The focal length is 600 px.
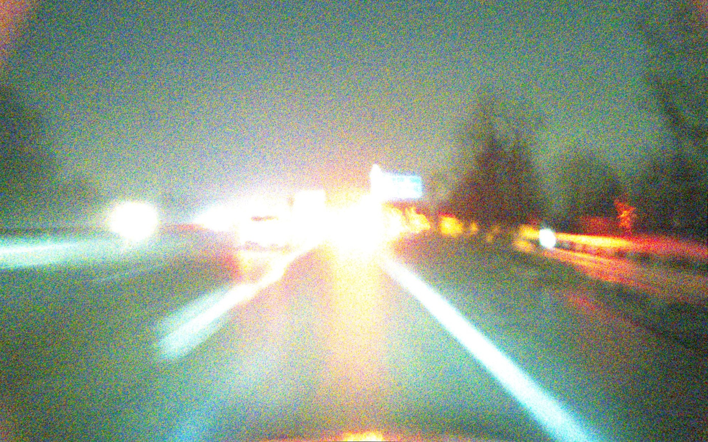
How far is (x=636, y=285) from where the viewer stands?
12557 millimetres

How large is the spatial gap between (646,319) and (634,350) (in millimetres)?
2738

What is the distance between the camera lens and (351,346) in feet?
23.8

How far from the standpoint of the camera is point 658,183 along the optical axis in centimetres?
2028

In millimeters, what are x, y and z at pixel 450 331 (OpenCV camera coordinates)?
(1240, 1492, 8140)

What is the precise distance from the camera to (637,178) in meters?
24.0

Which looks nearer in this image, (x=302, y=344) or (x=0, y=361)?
(x=0, y=361)

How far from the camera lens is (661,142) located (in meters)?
20.5

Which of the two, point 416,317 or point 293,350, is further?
point 416,317

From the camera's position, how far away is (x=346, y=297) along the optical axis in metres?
11.6

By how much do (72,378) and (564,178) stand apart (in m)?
28.0

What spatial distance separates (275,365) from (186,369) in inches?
36.5

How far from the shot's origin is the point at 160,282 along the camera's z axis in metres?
13.9

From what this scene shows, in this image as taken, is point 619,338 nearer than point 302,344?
No

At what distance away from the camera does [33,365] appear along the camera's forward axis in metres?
6.15

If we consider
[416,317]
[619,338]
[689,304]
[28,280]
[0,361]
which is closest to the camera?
[0,361]

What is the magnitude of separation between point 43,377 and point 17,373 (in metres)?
0.40

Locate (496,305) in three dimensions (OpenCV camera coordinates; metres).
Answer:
(2.49, 1.53, 10.87)

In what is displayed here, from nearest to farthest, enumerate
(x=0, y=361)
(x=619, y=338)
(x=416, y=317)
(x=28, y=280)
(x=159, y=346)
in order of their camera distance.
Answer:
(x=0, y=361) < (x=159, y=346) < (x=619, y=338) < (x=416, y=317) < (x=28, y=280)

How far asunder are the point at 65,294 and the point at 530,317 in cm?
870

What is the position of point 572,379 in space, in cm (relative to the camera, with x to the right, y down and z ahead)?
(209, 152, 585)

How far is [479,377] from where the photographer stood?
19.4ft

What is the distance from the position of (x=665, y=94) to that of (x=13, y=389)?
17.7m
